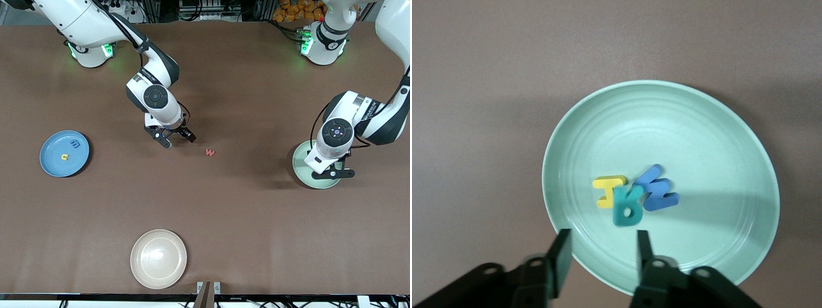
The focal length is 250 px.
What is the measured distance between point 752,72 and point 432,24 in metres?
0.322

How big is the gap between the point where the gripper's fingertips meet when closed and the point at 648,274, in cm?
6.2

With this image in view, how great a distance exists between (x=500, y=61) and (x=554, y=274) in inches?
8.72

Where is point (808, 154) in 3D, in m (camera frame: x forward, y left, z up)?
(0.183, -0.141, 0.002)

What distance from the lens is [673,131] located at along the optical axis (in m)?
0.207

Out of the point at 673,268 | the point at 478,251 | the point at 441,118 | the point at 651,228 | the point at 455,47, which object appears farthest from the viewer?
the point at 478,251

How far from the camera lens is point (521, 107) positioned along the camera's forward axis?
0.257m

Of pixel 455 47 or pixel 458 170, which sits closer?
pixel 455 47

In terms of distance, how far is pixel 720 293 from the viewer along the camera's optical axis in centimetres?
9.5

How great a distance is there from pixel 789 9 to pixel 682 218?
6.90 inches

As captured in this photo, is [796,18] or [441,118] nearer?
[796,18]

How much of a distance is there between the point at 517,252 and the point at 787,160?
0.316 metres

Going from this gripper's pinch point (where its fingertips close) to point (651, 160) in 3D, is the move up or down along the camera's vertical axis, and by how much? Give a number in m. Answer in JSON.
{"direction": "up", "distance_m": 0.059}

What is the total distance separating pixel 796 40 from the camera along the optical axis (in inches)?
6.61

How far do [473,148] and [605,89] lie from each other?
0.198 m

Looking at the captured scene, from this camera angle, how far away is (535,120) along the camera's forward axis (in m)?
0.256

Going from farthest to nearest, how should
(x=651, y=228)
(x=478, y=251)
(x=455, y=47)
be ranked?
(x=478, y=251)
(x=455, y=47)
(x=651, y=228)

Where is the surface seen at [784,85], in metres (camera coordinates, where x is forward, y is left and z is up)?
(0.177, -0.119, 0.051)

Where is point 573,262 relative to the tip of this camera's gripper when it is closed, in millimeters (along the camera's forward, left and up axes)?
(126, 43, -62)

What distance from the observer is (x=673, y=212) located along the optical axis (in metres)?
0.226

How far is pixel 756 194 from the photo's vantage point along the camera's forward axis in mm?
187

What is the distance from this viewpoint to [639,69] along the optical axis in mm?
208

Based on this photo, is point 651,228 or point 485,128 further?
point 485,128

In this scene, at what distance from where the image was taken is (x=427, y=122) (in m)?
0.311

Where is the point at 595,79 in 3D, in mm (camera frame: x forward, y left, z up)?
(223, 21, 69)

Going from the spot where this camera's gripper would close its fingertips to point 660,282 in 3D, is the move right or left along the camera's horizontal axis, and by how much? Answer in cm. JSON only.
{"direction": "right", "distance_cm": 2.7}

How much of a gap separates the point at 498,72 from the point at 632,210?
0.196 m
